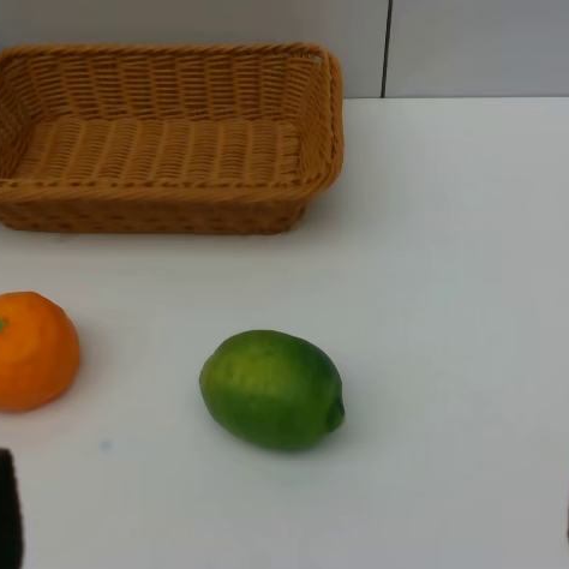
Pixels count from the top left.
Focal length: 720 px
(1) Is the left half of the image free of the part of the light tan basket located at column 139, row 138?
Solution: No.
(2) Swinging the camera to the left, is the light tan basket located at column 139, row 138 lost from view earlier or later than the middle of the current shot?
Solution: Later.
